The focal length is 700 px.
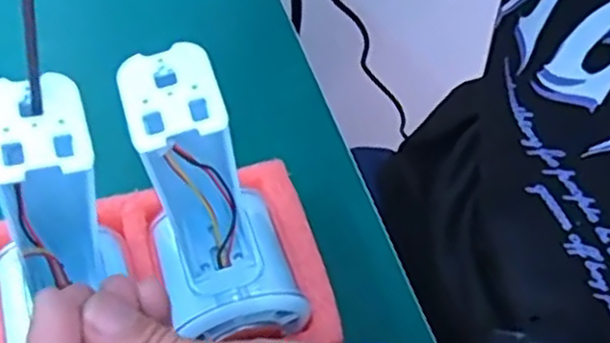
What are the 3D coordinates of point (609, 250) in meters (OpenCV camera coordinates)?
(0.130, 0.035, 0.316)

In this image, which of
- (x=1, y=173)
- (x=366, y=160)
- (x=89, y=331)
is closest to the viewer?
(x=1, y=173)

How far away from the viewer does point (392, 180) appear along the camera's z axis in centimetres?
49.3

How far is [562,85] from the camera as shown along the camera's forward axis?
0.303 metres

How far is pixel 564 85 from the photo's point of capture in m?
0.303

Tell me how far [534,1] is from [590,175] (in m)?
0.077

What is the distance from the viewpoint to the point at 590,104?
0.980ft

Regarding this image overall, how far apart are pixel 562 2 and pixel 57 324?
22.5 centimetres

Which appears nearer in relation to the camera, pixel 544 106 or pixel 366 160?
pixel 544 106

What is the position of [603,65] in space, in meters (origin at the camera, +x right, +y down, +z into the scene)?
(0.114, -0.040, 0.288)

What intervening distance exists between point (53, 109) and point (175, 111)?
1.24 inches

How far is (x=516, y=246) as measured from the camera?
1.132ft

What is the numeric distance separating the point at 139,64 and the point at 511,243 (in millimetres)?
219

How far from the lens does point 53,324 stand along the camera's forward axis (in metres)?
0.178

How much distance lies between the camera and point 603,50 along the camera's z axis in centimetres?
28.6

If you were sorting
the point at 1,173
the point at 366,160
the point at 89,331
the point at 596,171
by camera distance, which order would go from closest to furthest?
1. the point at 1,173
2. the point at 89,331
3. the point at 596,171
4. the point at 366,160

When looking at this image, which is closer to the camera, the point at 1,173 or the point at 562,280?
the point at 1,173

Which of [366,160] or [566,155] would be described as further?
[366,160]

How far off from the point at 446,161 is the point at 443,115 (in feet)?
0.151

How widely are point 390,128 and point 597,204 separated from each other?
0.359 meters

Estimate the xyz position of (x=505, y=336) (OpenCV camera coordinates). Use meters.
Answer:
(0.074, 0.062, 0.267)

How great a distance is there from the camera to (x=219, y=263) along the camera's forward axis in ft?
0.861

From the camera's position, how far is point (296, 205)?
0.309 metres
